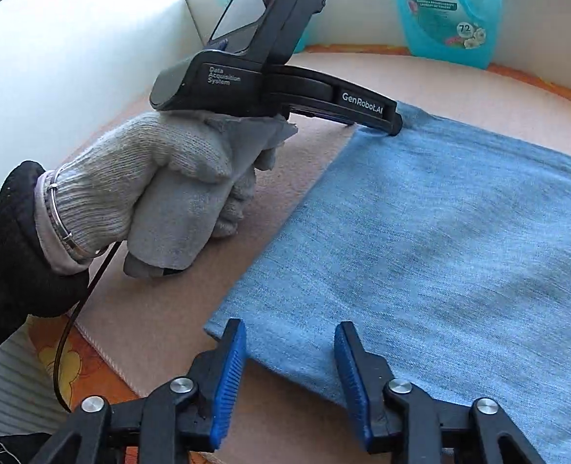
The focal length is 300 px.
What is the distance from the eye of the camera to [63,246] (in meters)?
0.146

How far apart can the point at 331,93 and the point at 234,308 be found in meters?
0.120

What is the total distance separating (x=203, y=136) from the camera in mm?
140

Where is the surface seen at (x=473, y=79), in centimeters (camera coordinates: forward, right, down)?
(30.4, 24.5, -20.7)

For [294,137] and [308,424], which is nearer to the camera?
[308,424]

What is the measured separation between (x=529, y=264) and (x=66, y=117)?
620 mm

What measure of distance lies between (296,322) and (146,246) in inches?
3.73

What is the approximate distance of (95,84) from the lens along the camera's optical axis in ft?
1.380

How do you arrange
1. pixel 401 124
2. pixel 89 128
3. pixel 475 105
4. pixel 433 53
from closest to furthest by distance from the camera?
pixel 401 124, pixel 475 105, pixel 433 53, pixel 89 128

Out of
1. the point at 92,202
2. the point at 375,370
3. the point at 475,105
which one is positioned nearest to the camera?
the point at 375,370

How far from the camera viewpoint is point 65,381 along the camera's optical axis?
0.152m

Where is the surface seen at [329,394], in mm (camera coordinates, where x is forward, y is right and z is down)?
(109, 18, 66)

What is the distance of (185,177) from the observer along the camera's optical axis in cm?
15.2

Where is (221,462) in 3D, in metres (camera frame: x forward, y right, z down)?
(0.107, -0.030, 0.106)

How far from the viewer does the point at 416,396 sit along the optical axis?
6.6 cm

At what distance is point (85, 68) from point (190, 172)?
0.472 metres

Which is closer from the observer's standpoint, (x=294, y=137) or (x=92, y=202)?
(x=92, y=202)

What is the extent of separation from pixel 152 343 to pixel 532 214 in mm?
252

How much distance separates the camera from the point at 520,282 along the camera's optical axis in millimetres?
121

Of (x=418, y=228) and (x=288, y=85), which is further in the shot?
(x=418, y=228)

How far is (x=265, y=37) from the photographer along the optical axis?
0.121m

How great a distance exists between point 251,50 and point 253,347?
139 mm

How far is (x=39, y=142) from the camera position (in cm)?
36.3
